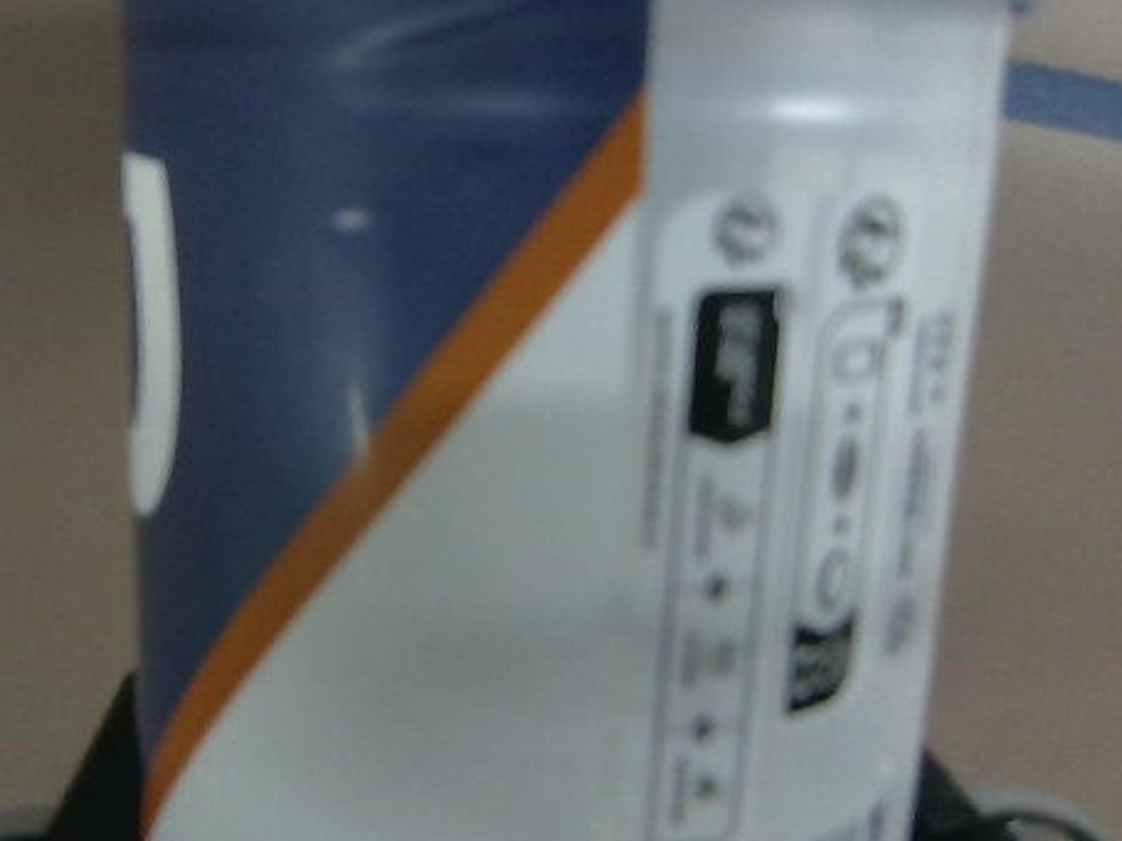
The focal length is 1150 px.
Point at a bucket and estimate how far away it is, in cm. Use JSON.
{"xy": [565, 119], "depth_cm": 7.4}
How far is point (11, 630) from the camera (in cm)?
16.5
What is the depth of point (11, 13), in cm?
15.6
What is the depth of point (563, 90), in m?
0.074
